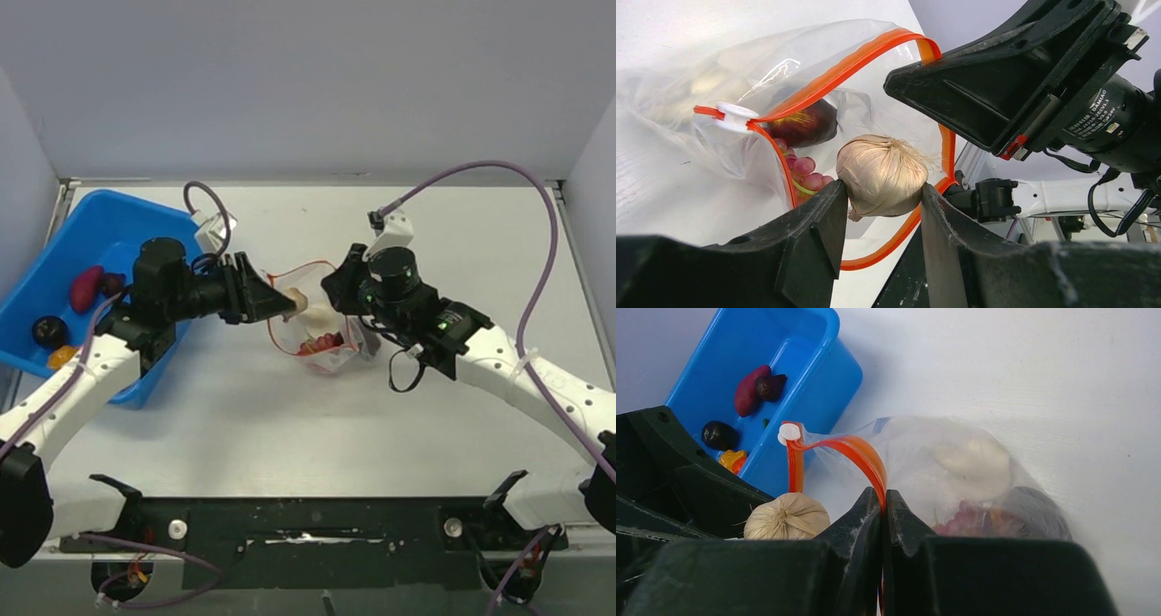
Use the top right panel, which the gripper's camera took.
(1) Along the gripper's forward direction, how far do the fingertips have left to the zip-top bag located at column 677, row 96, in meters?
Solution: 0.141 m.
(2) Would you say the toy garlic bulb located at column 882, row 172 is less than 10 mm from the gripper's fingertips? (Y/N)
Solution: N.
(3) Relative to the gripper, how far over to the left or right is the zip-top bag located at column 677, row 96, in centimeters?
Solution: Roughly 21.6 cm to the left for the zip-top bag located at column 677, row 96.
